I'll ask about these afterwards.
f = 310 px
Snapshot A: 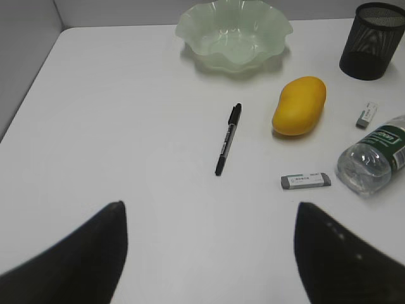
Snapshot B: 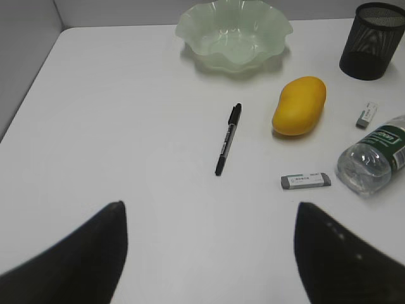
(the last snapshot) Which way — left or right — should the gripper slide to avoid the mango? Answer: left
